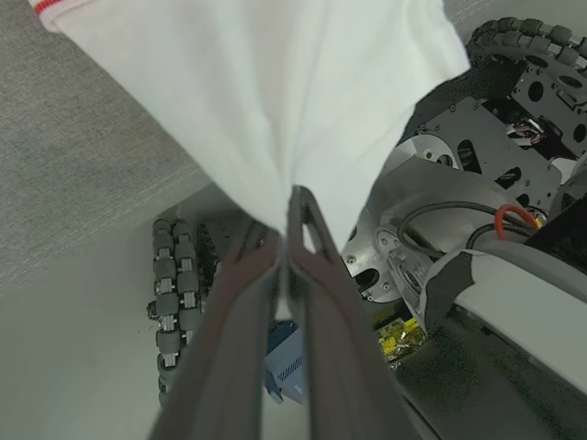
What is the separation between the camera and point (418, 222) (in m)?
0.394

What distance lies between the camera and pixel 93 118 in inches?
7.08

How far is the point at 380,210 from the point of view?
42.9cm

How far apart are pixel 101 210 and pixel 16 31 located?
8.7cm

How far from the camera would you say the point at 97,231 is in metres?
0.207

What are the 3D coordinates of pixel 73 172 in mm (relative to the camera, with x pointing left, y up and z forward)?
(101, 22, 187)

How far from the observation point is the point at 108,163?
0.192 meters

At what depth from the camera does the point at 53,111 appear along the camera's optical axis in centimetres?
17.2

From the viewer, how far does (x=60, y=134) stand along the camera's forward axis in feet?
0.582

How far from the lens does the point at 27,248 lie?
7.67 inches

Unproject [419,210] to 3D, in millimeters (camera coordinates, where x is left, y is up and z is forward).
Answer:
(-116, 10, 398)

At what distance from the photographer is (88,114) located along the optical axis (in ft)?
0.584

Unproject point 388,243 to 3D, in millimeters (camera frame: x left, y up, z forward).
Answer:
(-92, -22, 420)
